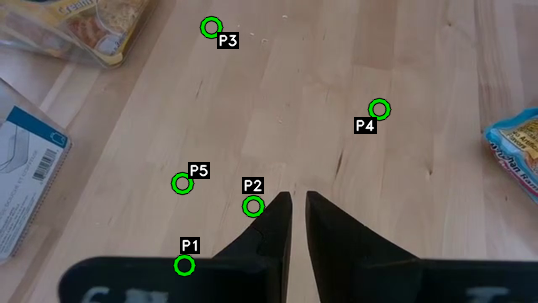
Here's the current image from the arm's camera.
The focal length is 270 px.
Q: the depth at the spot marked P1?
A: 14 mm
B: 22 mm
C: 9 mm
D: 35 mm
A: D
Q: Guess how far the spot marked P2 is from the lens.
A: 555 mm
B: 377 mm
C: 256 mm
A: C
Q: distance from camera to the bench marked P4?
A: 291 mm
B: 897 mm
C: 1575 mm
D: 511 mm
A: A
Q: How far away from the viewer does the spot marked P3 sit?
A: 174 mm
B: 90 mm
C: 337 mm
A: C
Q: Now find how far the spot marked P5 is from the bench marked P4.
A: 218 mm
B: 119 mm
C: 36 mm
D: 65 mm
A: A
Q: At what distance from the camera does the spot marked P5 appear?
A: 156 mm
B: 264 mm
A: B
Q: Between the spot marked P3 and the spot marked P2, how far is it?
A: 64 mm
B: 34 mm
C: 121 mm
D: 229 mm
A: D
